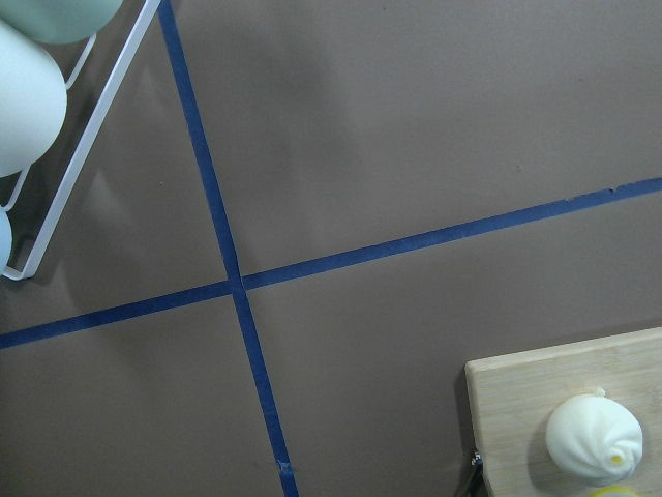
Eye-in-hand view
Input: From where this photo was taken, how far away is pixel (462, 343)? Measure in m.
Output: 0.34 m, roughly.
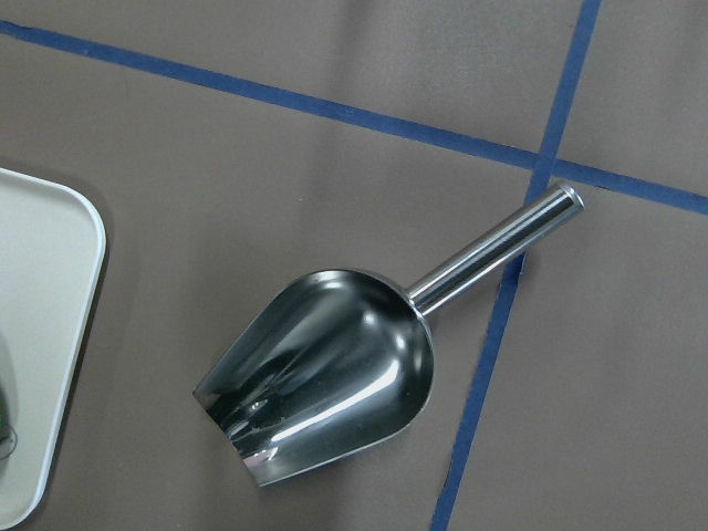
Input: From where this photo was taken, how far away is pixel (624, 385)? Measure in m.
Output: 0.29 m, roughly.
